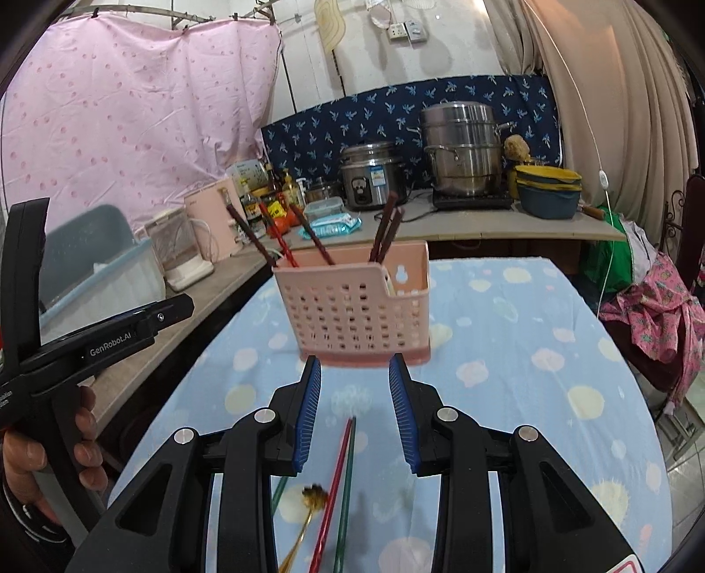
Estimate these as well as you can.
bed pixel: bed not visible
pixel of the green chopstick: x=348, y=481
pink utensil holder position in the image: x=353, y=309
